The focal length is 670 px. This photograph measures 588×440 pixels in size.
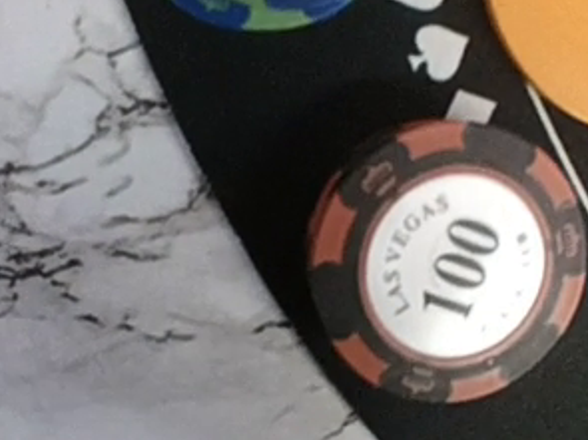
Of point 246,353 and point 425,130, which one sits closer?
point 425,130

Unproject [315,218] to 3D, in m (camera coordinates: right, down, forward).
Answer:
(0.003, 0.000, 0.091)

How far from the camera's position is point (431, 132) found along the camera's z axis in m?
0.086

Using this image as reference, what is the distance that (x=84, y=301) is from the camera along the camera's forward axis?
4.02 inches

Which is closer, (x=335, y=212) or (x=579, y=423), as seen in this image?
(x=335, y=212)

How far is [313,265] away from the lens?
0.088m

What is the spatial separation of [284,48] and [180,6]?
0.053 ft

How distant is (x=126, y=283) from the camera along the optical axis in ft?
0.335

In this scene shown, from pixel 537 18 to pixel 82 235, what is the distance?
0.250 ft

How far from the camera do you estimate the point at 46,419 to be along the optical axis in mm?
105

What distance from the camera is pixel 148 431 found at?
10.7cm

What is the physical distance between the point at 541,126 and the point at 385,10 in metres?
0.030

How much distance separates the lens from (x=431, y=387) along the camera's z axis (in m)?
0.092

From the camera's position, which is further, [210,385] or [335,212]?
[210,385]

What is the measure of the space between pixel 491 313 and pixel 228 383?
0.044 metres

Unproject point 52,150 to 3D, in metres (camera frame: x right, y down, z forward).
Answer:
(-0.036, -0.011, 0.098)

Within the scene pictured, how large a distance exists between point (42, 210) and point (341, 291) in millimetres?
48

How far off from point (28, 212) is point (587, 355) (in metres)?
0.096

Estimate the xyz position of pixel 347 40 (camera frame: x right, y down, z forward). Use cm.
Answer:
(0.8, -2.6, 9.6)

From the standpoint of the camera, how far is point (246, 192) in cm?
9.9

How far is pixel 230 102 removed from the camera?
0.316ft
